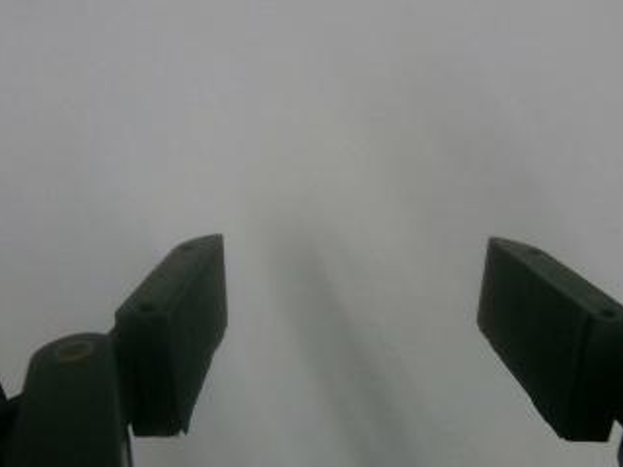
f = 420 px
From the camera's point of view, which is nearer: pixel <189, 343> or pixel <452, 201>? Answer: pixel <189, 343>
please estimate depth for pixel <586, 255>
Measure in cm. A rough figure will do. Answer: 19 centimetres
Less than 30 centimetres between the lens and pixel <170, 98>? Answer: yes
